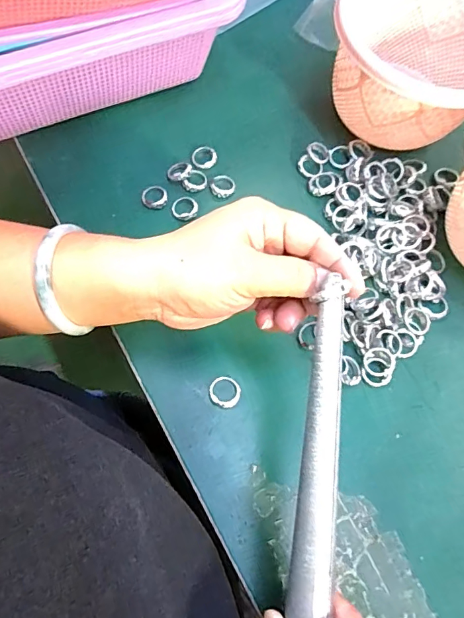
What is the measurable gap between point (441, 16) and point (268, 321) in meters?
0.34

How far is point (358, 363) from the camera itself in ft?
1.06

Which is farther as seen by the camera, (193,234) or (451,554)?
(451,554)

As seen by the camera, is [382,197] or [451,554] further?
[382,197]

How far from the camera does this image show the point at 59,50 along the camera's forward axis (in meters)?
0.28

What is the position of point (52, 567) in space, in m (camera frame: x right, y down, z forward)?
(-0.065, 0.093, 0.149)

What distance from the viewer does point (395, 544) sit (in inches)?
11.21

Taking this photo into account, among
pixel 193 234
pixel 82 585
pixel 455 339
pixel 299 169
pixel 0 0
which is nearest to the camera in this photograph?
pixel 82 585

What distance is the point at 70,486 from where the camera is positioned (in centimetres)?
16.7

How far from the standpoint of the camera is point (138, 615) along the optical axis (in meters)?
0.17

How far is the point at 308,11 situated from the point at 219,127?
0.15 metres

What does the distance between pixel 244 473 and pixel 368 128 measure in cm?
29.3

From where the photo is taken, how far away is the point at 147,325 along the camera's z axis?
12.21 inches

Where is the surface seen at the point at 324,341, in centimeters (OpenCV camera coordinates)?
(4.7, 1.7, 23.1)

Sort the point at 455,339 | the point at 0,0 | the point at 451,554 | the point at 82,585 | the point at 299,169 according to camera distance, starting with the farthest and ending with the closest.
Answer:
the point at 299,169 → the point at 455,339 → the point at 451,554 → the point at 0,0 → the point at 82,585

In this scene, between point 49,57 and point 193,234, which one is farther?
point 49,57

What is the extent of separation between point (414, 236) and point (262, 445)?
19.9cm

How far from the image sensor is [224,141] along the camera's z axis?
1.255ft

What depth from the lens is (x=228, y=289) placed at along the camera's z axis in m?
0.22

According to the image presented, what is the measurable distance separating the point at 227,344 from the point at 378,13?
0.33m

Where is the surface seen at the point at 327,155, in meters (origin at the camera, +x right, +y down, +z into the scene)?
(0.082, -0.133, 0.387)

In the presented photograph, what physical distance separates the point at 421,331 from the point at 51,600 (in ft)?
0.94

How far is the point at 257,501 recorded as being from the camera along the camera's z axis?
28.3 centimetres
